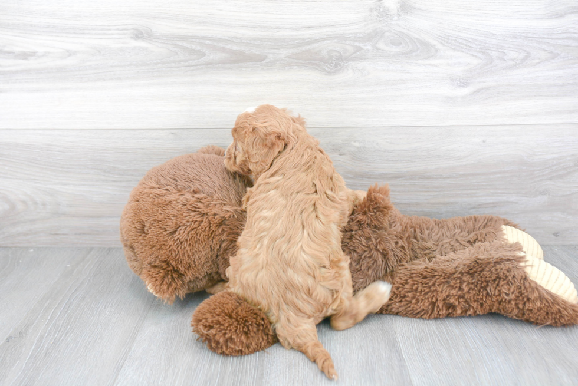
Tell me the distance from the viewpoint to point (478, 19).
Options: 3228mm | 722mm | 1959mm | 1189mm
722mm

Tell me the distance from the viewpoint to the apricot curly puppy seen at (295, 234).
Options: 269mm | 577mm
577mm

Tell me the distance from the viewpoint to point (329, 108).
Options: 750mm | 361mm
750mm

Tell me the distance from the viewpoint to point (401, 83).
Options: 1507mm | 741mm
741mm

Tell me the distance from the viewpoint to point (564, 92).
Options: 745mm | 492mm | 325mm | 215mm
745mm

